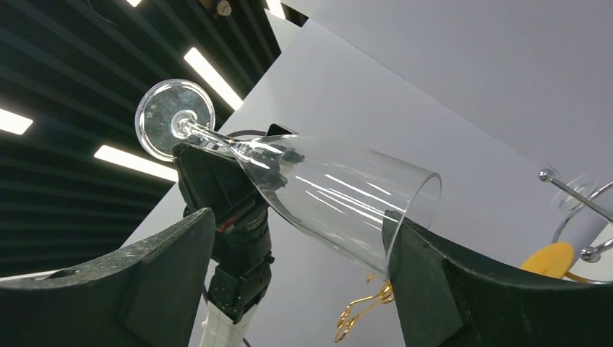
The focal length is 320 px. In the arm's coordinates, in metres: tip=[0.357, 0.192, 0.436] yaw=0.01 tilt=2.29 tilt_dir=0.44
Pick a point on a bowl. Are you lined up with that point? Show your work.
Bowl: at (333, 191)
Spot straight below the gripper: (311, 224)
Offset right in the image ≈ 0.017 m
Offset up in the image ≈ -0.007 m, ignoring height (the point only appears above the landing spot because of the viewpoint)
Image right, in the arm's axes = (cos(yaw), sin(yaw)) = (cos(0.01), sin(0.01)) = (1.000, 0.010)
Image up, in the arm's axes = (-sin(yaw), cos(yaw)) = (-0.010, 1.000)
Move = offset right × image right + offset up × image up = 0.017 × (1.000, 0.010) + (-0.007) × (-0.010, 1.000) = (0.017, -0.007) m
Target = tip + move = (0.357, 0.192) + (0.017, -0.007) = (0.374, 0.185) m
Distance to move = √(0.017² + (-0.007)²) = 0.018 m
Lined up (within 0.02 m)? 0.018 < 0.02, so yes
